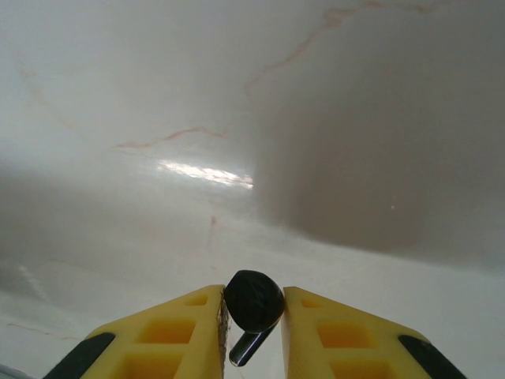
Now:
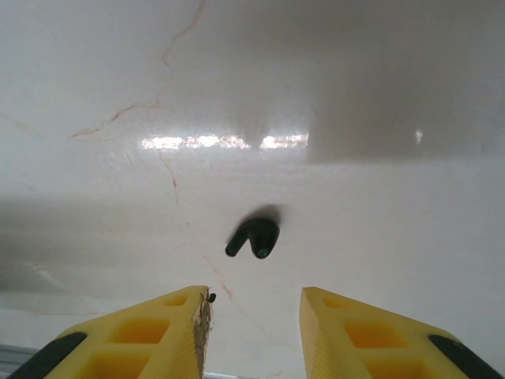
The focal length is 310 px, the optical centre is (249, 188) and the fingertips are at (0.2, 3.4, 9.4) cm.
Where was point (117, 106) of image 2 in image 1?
[177, 125]
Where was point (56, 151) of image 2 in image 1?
[96, 157]
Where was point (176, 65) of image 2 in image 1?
[256, 98]
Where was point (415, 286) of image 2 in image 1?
out of view
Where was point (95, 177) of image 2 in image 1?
[131, 191]
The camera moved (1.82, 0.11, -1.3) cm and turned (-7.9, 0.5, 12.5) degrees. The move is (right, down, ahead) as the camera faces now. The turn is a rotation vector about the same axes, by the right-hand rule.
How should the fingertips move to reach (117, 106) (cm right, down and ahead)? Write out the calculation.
Match in image 1: (177, 125)
Lens distortion: small
Without the rotation = (177, 125) rotated by (7.9, -0.5, -12.5) degrees = (154, 97)
Shift in x = 154 - 117 = 37 px
Pixels from centre = 154 - 249 = -95 px
Depth = (focal length * move right - pixels from centre * move ahead) / shift = (310 * 1.82 - (-95) * (-1.3)) / 37 = (564.2 - 123.5) / 37 = 440.7 / 37 = 11.9 cm
Right of the camera = (x - centre x) * depth / focal length = (117 - 249) * 11.9 / 310 = -5.1 cm
Down from the camera = (y - centre y) * depth / focal length = (106 - 188) * 11.9 / 310 = -3.1 cm
From the fingertips = (right, down, depth) - fingertips = (-5.1, -3.1, 11.9) - (0.2, 3.4, 9.4) = (-5.3, -6.5, 2.5) cm
Between the fingers? no
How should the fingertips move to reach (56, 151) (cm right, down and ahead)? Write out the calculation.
Match in image 1: (96, 157)
Lens distortion: small
Without the rotation = (96, 157) rotated by (7.9, -0.5, -12.5) degrees = (82, 148)
Shift in x = 82 - 56 = 26 px
Pixels from centre = 82 - 249 = -167 px
Depth = (focal length * move right - pixels from centre * move ahead) / shift = (310 * 1.82 - (-167) * (-1.3)) / 26 = (564.2 - 217.1) / 26 = 347.1 / 26 = 13.4 cm
Right of the camera = (x - centre x) * depth / focal length = (56 - 249) * 13.4 / 310 = -8.3 cm
Down from the camera = (y - centre y) * depth / focal length = (151 - 188) * 13.4 / 310 = -1.6 cm
From the fingertips = (right, down, depth) - fingertips = (-8.3, -1.6, 13.4) - (0.2, 3.4, 9.4) = (-8.5, -5.0, 4.0) cm
Between the fingers? no
